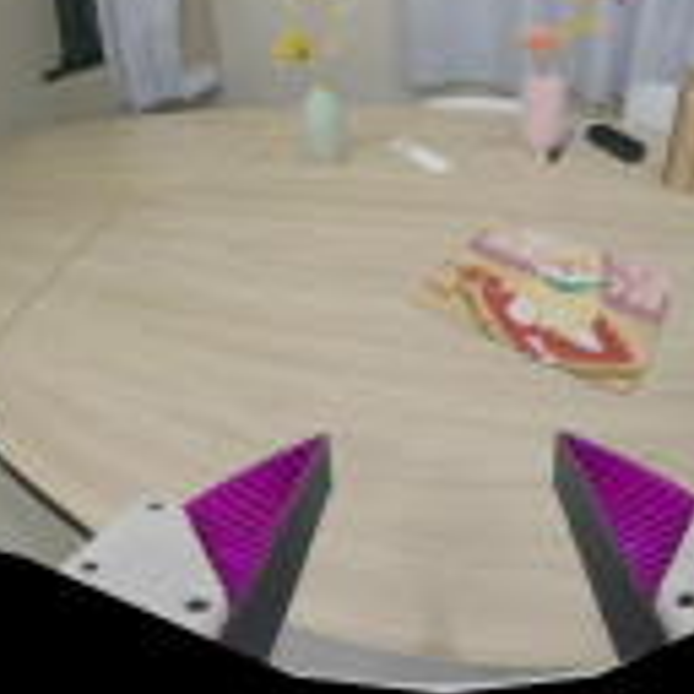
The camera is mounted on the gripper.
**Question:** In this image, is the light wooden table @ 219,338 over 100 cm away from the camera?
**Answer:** no

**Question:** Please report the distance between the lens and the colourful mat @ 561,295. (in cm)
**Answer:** roughly 49 cm

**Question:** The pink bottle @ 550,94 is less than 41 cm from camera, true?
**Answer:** no

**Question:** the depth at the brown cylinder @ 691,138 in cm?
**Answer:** roughly 53 cm

